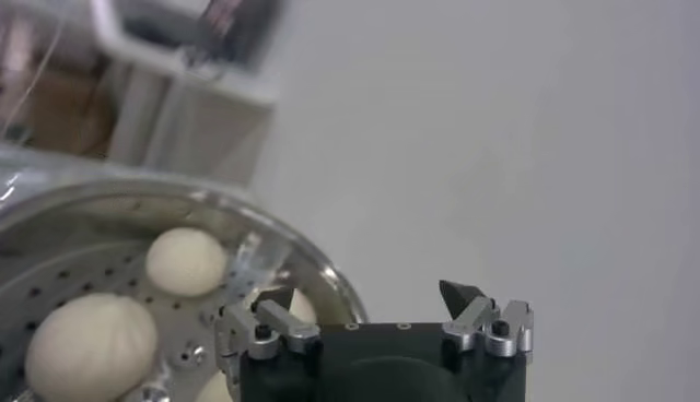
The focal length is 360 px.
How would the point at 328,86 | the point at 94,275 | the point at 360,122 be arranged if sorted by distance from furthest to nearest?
the point at 328,86, the point at 360,122, the point at 94,275

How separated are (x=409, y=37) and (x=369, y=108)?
5.37 inches

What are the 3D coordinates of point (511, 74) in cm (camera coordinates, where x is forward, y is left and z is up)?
(48.3, -21.4, 17.9)

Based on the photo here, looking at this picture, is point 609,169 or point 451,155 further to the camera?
point 451,155

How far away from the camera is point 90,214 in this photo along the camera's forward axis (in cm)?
31.6

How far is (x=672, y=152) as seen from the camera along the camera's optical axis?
0.357 metres

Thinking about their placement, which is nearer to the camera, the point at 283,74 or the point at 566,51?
the point at 566,51

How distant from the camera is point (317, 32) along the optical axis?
796mm

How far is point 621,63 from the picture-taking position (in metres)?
0.399

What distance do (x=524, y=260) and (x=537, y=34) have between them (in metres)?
0.295

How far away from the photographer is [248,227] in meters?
0.411

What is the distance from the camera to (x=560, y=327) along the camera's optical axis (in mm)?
398

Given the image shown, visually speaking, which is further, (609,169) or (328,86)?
(328,86)

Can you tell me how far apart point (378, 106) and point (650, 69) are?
1.231 feet

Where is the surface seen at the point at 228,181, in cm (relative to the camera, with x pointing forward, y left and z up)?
(98.7, 34.2, 7.1)

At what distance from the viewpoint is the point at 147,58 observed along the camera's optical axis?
66.3 cm

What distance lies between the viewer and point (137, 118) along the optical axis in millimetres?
1418

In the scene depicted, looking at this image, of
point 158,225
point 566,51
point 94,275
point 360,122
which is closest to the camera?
point 94,275

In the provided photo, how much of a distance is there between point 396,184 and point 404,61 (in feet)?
0.701

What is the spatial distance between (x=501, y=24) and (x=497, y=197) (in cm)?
24.7

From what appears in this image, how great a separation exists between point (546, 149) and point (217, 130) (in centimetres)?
92.5

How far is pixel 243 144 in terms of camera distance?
956 mm

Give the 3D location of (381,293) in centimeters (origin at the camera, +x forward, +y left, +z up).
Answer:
(57.5, -4.5, -13.6)
